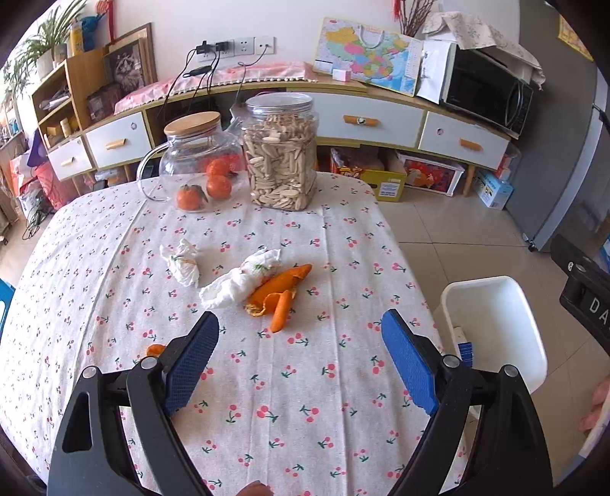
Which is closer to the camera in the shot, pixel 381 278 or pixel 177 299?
pixel 177 299

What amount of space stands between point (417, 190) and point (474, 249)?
1.212ft

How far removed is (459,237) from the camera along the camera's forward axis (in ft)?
2.483

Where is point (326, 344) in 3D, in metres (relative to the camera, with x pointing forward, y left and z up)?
(0.206, -0.024, -0.086)

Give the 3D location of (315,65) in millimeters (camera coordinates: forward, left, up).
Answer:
(714, -61, 738)

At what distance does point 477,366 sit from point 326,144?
828 mm

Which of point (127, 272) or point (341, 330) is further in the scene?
point (127, 272)

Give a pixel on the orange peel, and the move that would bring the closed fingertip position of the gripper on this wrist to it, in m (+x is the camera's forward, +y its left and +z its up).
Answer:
[284,299], offset (0.075, 0.014, -0.007)

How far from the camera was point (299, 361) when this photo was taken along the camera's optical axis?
0.642 feet

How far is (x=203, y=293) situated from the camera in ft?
0.690

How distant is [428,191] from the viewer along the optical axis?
936 mm

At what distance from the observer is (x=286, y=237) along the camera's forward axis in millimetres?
292

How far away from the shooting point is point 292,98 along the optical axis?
0.813ft

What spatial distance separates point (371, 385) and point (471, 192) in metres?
1.243

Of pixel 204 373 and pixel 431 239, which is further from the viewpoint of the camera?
pixel 431 239

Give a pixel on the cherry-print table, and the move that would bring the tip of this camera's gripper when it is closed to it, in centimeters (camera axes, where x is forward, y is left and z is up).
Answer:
(305, 382), offset (5.2, -0.5, -7.8)

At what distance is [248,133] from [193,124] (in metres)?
0.086

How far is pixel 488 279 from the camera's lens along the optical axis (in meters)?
0.314

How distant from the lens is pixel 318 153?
0.851 metres
